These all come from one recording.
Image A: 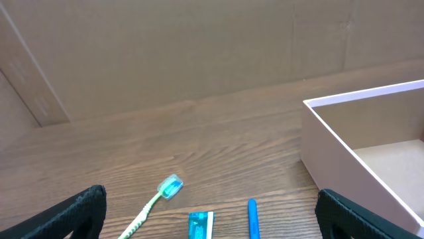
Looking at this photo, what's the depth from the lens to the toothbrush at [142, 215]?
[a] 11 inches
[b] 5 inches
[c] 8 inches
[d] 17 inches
[a] 11 inches
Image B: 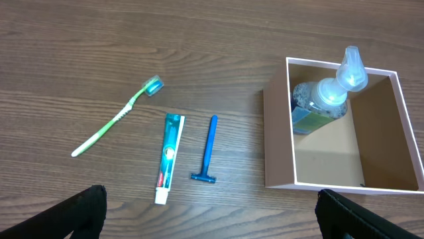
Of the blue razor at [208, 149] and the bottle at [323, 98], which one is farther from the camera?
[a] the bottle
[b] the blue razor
[b] the blue razor
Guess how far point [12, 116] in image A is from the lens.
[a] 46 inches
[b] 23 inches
[b] 23 inches
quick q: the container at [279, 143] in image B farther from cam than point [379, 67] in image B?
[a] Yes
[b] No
[b] No
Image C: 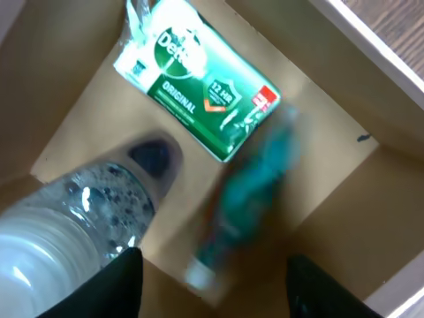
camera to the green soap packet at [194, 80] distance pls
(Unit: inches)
6 inches.
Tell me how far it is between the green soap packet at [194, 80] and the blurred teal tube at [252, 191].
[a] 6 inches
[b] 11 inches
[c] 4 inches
[c] 4 inches
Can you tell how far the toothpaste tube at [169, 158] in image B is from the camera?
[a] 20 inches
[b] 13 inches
[b] 13 inches
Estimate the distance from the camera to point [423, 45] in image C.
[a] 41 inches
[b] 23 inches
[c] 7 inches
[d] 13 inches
[c] 7 inches
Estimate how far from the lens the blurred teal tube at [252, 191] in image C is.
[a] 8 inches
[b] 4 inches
[a] 8 inches
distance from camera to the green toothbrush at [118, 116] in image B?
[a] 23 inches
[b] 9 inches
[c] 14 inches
[c] 14 inches
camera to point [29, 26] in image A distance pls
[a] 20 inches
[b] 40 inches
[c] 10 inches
[a] 20 inches
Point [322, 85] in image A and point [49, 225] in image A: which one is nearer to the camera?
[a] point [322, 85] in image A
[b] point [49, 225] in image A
[b] point [49, 225] in image A
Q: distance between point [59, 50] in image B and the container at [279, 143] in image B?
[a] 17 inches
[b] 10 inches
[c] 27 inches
[a] 17 inches
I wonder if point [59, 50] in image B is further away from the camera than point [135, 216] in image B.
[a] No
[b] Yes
[b] Yes
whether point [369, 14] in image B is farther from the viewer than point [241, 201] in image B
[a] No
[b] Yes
[b] Yes
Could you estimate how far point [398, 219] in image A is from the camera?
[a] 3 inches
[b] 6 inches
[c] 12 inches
[b] 6 inches
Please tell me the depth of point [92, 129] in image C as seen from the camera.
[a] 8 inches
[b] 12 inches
[a] 8 inches
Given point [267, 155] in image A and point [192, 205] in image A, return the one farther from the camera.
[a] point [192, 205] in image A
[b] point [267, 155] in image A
[b] point [267, 155] in image A
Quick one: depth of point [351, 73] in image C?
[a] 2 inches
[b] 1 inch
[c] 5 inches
[c] 5 inches
